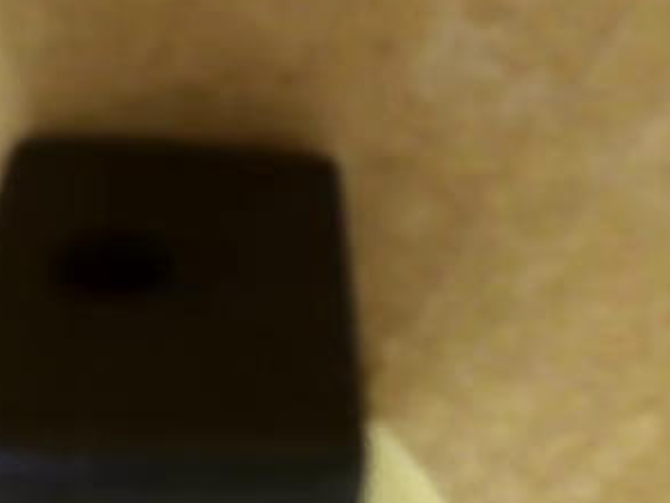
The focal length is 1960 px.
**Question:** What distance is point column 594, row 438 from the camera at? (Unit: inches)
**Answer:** Roughly 3.9 inches from the viewpoint.

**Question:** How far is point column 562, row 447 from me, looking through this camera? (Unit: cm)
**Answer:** 10.0 centimetres.

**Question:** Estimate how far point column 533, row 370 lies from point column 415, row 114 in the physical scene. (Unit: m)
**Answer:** Around 0.022 metres.

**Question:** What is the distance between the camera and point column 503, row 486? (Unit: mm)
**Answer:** 103 millimetres from the camera.

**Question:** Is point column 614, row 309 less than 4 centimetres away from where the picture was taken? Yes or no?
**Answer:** No.

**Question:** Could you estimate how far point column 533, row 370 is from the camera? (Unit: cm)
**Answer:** The camera is 9.2 centimetres from point column 533, row 370.

